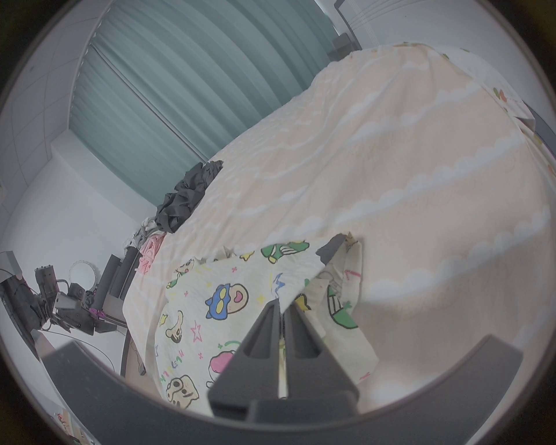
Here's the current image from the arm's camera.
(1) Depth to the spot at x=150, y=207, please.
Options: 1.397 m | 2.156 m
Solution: 2.156 m
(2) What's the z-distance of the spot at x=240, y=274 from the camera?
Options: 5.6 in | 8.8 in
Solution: 5.6 in
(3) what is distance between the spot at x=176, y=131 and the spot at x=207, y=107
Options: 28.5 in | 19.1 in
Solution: 19.1 in
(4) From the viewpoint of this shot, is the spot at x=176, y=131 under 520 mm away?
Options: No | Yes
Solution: No
